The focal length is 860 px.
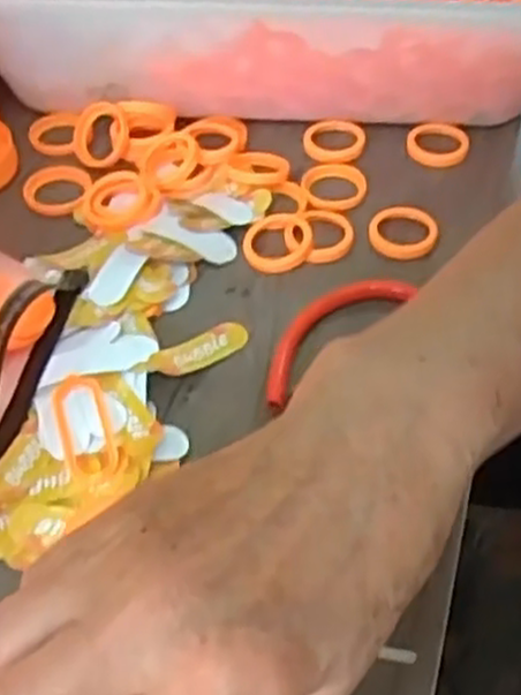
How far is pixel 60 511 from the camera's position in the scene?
0.338m

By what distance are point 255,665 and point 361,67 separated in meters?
0.368

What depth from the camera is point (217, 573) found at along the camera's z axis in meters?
0.183

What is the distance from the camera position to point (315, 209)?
454mm

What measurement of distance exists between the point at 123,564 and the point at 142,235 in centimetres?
27.6

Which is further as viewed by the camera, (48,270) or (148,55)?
(148,55)

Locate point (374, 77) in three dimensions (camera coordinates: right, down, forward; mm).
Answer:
(63, -146, 470)

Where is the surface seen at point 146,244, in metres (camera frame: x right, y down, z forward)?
(-0.054, -0.050, 0.434)

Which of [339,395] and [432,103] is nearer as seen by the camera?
[339,395]

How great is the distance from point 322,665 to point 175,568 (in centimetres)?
3.7

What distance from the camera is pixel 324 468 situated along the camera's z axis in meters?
0.203

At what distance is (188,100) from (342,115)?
8.8 centimetres

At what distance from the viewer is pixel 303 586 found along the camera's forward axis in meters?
0.184

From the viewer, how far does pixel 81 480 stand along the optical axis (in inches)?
13.49

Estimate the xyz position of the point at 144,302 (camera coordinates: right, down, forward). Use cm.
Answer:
(-5.2, -2.0, 40.6)

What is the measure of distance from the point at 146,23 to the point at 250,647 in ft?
1.161

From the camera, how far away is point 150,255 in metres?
0.427

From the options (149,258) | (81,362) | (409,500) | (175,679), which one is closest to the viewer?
(175,679)

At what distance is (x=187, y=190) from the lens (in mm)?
469

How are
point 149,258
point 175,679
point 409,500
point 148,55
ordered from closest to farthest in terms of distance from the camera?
1. point 175,679
2. point 409,500
3. point 149,258
4. point 148,55

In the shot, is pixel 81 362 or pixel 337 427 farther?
pixel 81 362

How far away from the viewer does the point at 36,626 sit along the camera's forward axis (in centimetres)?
19.8

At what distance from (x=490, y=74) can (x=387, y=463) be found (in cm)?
32.1
